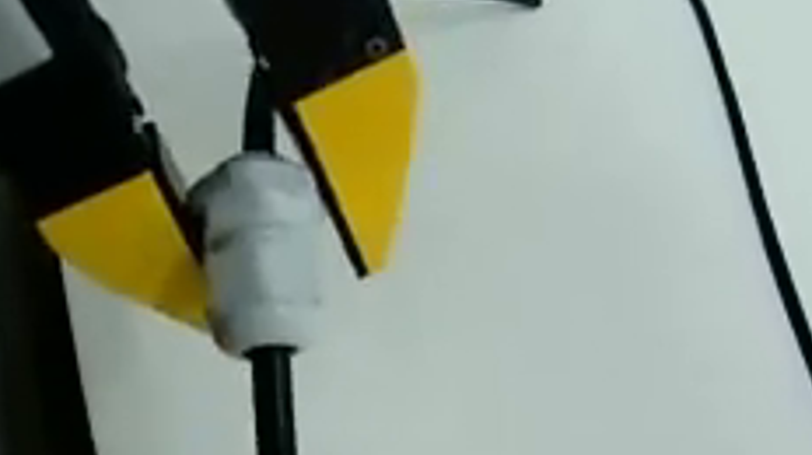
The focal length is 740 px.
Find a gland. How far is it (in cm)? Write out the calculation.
Pixel: (257, 260)
Edge pixels: (248, 151), (277, 349)
Size in the image = √((277 − 248)² + (349 − 151)²) = 200 px
Actual size ≈ 3.2 cm
Depth = focal length × actual size / size in the image = 740 × 3.2 / 200 = 11.8 cm
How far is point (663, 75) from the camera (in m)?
0.36
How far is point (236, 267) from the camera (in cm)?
11.5
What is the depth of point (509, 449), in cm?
23.1
